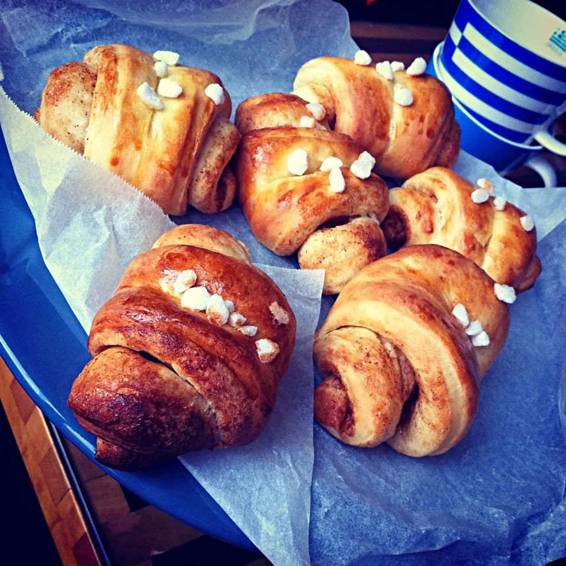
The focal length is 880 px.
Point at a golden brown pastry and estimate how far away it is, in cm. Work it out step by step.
Position in the image: (184, 352)
Opposite edges: (112, 467), (246, 251)
Span in pixels = √((246 − 112)² + (467 − 251)²) = 254 px
True span ≈ 10.3 cm
Distance from the camera = focal length × true span / span in pixels = 880 × 10.3 / 254 = 35.7 cm
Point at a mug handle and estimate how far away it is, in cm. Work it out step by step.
Position in the image: (542, 170)
Opposite edges: (530, 157), (556, 185)
Span in pixels = √((556 − 530)² + (185 − 157)²) = 38 px
True span ≈ 2.3 cm
Distance from the camera = focal length × true span / span in pixels = 880 × 2.3 / 38 = 53.3 cm
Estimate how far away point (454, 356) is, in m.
0.39
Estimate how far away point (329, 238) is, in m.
0.44
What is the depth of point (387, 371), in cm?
39.1
